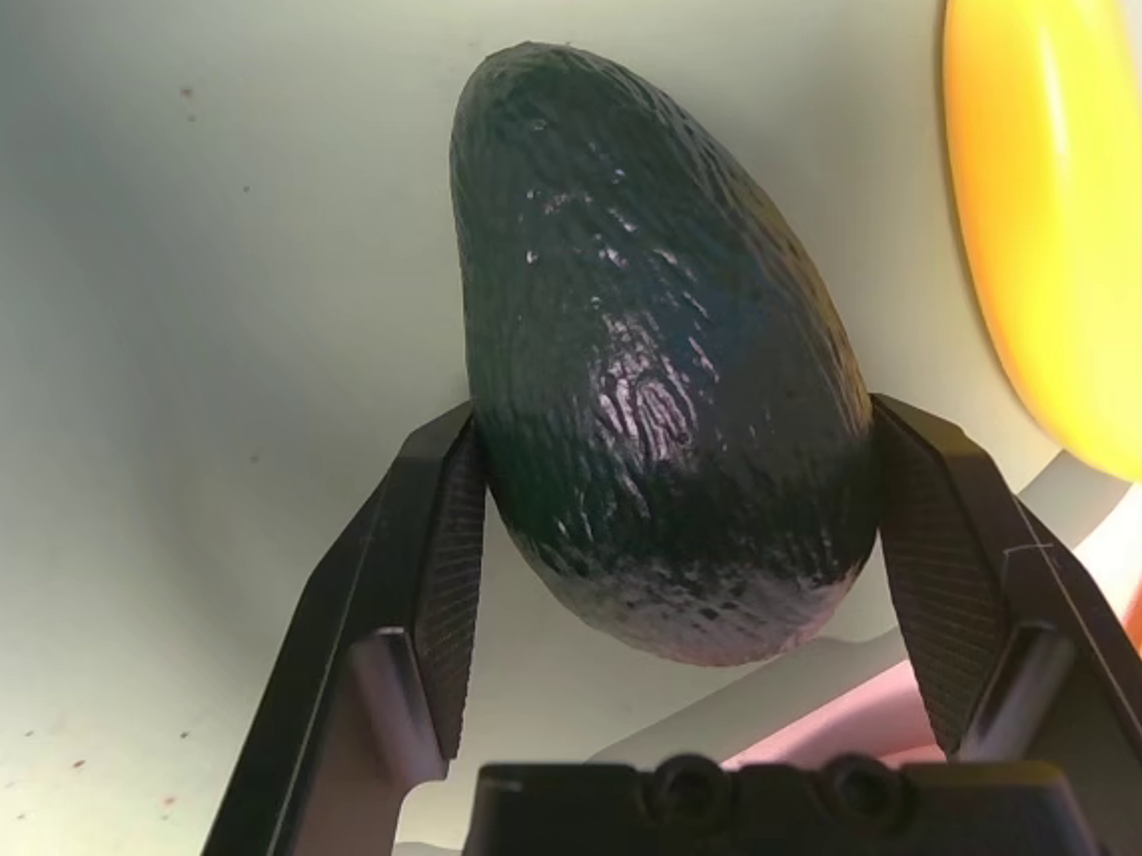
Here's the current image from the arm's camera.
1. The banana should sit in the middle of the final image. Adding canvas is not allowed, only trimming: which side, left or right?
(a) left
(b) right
(a) left
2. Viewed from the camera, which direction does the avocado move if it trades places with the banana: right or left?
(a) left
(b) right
(b) right
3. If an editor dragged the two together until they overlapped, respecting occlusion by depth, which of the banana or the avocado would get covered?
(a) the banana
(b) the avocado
(a) the banana
